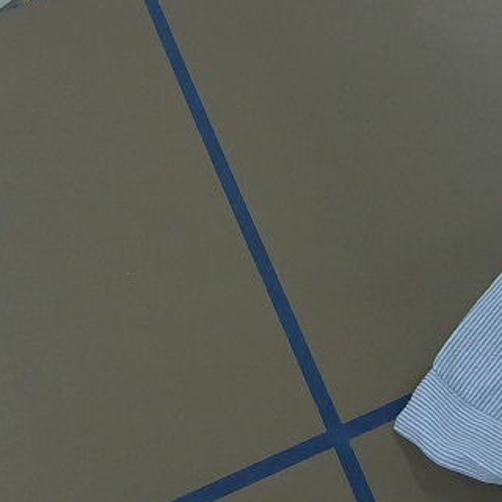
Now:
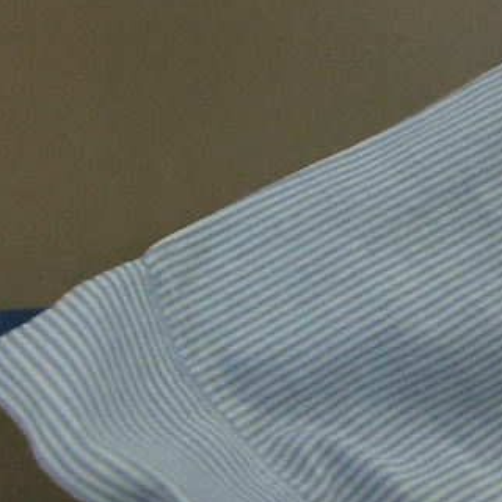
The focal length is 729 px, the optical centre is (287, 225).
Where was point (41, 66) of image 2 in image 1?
[359, 304]
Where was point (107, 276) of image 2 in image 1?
[423, 381]
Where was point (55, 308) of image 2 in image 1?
[411, 400]
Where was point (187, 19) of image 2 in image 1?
[403, 260]
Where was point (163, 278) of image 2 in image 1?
[443, 371]
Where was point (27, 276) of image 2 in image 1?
[395, 386]
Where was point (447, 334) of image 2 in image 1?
out of view
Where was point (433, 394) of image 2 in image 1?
out of view
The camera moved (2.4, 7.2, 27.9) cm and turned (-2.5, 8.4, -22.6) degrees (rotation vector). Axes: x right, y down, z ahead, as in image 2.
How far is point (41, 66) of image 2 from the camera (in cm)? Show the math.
In image 1: (359, 304)
Lens distortion: small
Corrected for the turn = (359, 304) rotated by (2.5, -8.4, 22.6) degrees = (225, 273)
Parallax in y = 273 − 66 = 207 px
Pixels from centre = 273 − 225 = 48 px
Depth = (focal length × move down − pixels from centre × move ahead) / parallax = (729 × 7.2 − 48 × 27.9) / 207 = (5248.8 − 1339.2) / 207 = 3909.6 / 207 = 18.9 cm
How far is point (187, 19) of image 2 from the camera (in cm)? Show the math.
In image 1: (403, 260)
Lens distortion: small
Corrected for the turn = (403, 260) rotated by (2.5, -8.4, 22.6) degrees = (282, 249)
Parallax in y = 249 − 19 = 230 px
Pixels from centre = 249 − 225 = 24 px
Depth = (focal length × move down − pixels from centre × move ahead) / parallax = (729 × 7.2 − 24 × 27.9) / 230 = (5248.8 − 669.6) / 230 = 4579.2 / 230 = 19.9 cm
